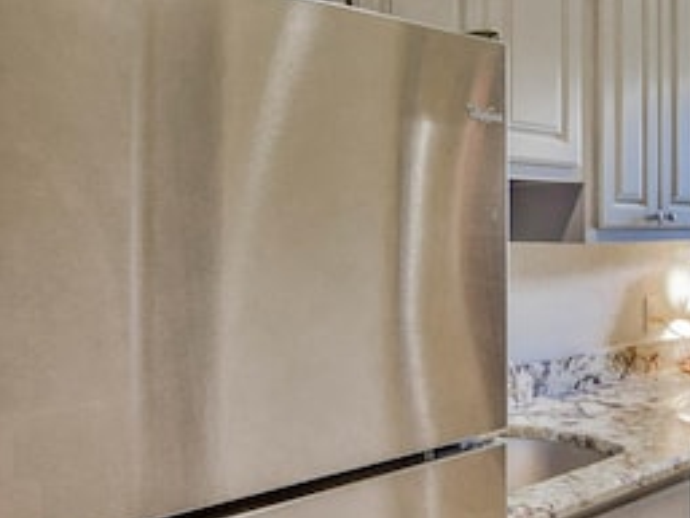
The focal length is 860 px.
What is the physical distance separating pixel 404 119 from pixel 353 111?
8 centimetres

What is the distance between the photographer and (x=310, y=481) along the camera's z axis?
3.50ft

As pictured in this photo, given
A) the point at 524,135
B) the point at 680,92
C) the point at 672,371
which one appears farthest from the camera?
the point at 672,371

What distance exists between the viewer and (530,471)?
78.5 inches

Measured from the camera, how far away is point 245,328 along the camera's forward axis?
100cm

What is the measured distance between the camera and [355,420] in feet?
3.59

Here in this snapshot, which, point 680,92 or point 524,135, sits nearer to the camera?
point 524,135

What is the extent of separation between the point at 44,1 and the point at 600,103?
1337 millimetres

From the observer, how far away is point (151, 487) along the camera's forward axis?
0.96m

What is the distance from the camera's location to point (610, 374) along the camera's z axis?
252cm

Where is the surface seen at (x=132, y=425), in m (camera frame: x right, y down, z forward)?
(-0.20, 0.17, 0.95)

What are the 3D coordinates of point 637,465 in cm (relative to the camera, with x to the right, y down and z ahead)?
(57, 41, 162)

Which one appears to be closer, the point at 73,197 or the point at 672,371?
the point at 73,197

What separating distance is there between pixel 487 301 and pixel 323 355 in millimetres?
275

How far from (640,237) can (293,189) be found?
1249mm

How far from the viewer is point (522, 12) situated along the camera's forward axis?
1748 mm

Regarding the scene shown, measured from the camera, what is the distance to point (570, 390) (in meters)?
2.40

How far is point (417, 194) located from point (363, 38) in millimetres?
208

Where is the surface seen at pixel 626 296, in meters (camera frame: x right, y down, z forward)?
(0.89, 0.12, 2.62)

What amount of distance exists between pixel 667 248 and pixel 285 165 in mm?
2086

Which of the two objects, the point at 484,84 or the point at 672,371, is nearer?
the point at 484,84

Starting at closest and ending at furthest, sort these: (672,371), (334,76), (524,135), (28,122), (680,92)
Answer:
(28,122), (334,76), (524,135), (680,92), (672,371)

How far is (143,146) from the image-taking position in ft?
3.08
